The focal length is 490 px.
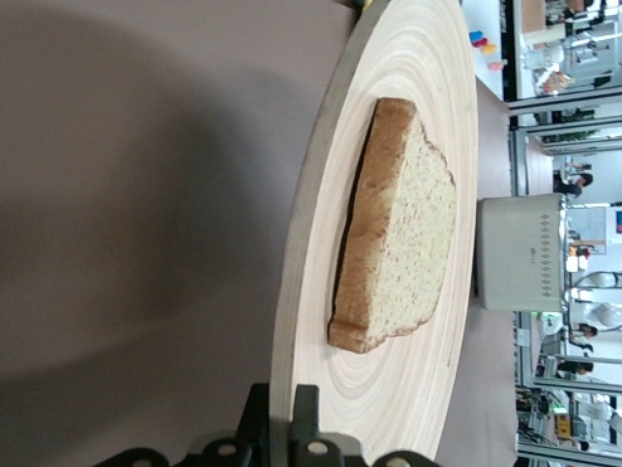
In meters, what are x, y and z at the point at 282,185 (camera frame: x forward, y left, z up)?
(0.382, 0.022, 0.037)

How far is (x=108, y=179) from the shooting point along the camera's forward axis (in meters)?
0.241

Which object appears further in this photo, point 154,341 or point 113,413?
point 154,341

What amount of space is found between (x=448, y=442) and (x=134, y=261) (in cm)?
74.6

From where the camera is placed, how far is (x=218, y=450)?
0.117m

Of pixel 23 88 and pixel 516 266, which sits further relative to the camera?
pixel 516 266

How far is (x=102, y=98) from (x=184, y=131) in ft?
0.187

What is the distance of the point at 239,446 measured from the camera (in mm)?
119

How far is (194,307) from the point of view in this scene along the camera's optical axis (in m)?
0.290

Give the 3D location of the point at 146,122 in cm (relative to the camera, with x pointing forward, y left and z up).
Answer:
(26.4, 8.8, 5.9)

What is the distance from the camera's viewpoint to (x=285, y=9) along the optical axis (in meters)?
0.394

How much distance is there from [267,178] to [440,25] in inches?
6.51

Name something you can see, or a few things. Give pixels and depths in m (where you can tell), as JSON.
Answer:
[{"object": "plate", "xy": [411, 91]}, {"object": "toast", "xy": [411, 243], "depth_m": 0.253}]

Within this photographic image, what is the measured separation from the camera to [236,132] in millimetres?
332

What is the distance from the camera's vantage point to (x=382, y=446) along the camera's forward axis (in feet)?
0.912

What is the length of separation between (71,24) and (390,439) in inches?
10.95

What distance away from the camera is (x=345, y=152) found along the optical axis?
0.194 metres

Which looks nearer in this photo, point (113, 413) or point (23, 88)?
point (23, 88)
